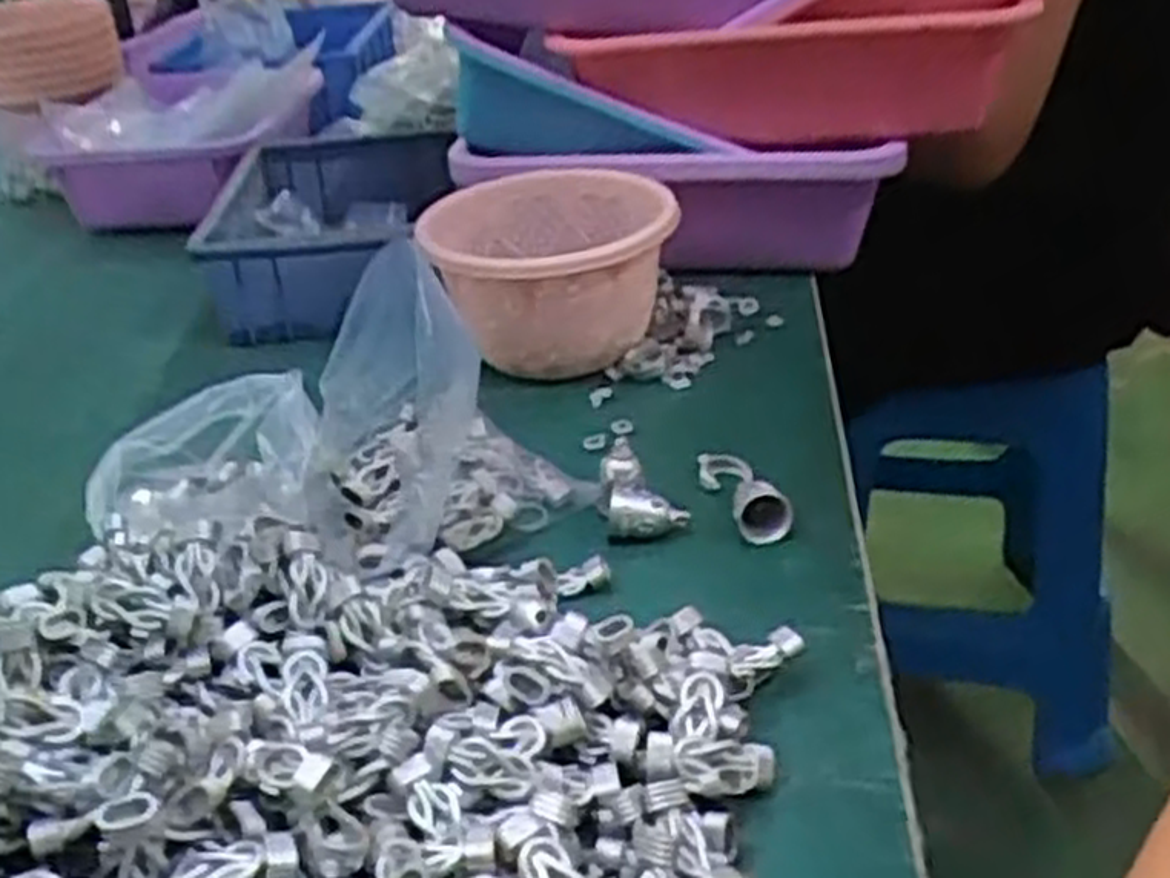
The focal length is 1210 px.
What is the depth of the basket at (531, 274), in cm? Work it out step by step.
Edges: (414, 230), (675, 230)
Actual size ≈ 14.8 cm
Size in the image = 675 - 414 = 261 px
Distance = focal length × actual size / size in the image = 1210 × 14.8 / 261 = 68.6 cm
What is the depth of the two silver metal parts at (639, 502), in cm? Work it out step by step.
Edges: (613, 441), (685, 527)
Actual size ≈ 5.1 cm
Size in the image = √((685 - 613)² + (527 - 441)²) = 112 px
Distance = focal length × actual size / size in the image = 1210 × 5.1 / 112 = 55.1 cm
